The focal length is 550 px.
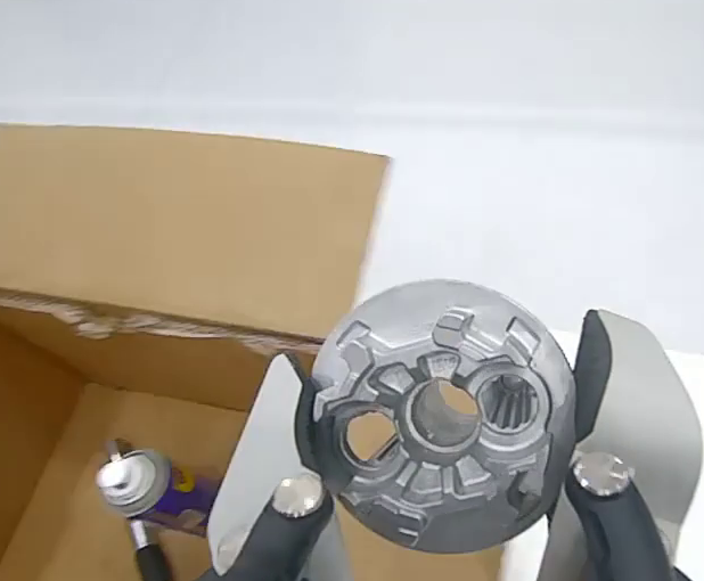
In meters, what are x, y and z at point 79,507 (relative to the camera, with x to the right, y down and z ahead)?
(-0.222, 0.181, 0.485)

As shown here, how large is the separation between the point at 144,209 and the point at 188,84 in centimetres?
156.2

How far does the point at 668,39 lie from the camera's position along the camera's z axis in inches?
58.64

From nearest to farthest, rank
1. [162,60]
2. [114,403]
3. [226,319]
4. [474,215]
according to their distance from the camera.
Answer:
[226,319] < [114,403] < [474,215] < [162,60]

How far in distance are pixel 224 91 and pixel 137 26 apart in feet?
1.766

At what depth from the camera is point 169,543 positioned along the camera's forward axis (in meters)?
0.444

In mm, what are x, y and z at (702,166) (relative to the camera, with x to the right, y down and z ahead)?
(832, -295, 1226)

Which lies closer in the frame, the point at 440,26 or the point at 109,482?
the point at 109,482

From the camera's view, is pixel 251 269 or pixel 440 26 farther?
pixel 440 26

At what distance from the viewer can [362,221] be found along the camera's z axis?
1.091ft

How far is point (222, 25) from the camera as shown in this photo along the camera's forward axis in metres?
1.941

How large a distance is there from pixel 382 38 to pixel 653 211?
100.0 centimetres

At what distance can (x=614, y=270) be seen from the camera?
3.701ft

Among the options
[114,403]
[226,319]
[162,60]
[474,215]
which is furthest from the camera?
[162,60]

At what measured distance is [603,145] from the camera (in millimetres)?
1330

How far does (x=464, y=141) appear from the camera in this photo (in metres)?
1.433

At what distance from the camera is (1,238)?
419mm

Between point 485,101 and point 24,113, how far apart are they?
140.0 cm

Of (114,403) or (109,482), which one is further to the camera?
(114,403)

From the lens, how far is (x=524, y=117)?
1.435 meters

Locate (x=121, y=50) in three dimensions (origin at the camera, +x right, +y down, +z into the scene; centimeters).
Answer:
(-74.1, -75.3, 197.8)

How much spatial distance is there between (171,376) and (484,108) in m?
1.259

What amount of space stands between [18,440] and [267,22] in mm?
1723
